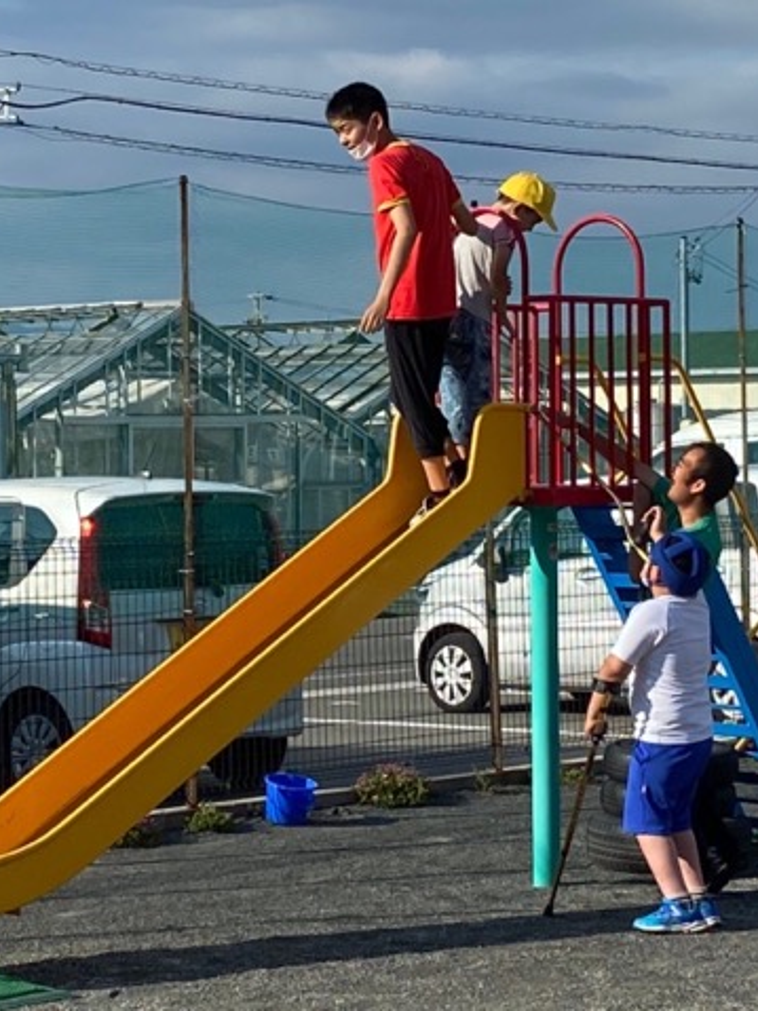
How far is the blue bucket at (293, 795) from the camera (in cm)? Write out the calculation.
Edge pixels: (290, 772), (290, 826)
Actual size ≈ 27.1 cm
Size in pixels = 826 - 772 = 54 px
Focal length ≈ 2350 px
Distance = focal length · actual size / size in pixels = 2350 · 27.1 / 54 = 1179.4 cm
